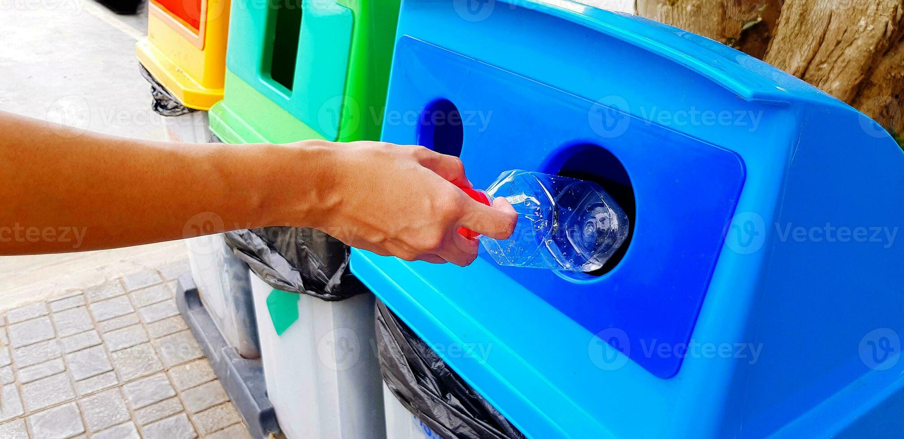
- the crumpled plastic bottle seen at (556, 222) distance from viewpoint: 37.1in
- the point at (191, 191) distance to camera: 28.7in
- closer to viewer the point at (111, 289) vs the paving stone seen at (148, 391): the paving stone seen at (148, 391)
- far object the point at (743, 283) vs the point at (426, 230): the point at (426, 230)
